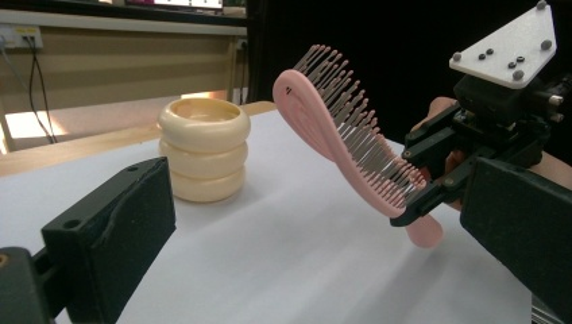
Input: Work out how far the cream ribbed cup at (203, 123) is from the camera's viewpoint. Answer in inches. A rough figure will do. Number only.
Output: 12
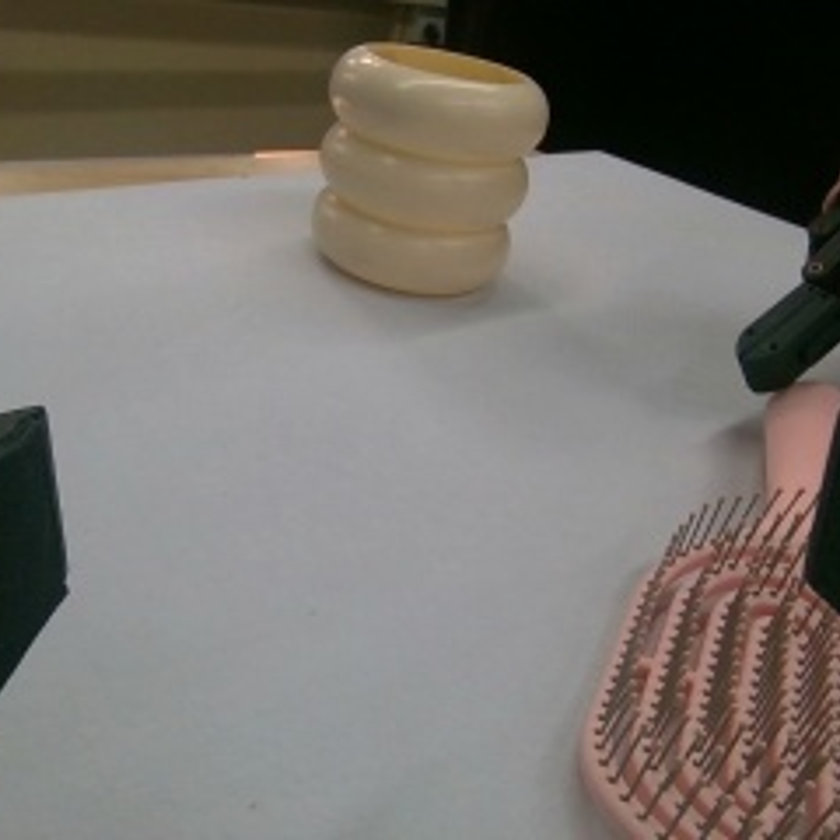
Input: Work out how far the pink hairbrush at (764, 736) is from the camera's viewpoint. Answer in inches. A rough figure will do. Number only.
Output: 7
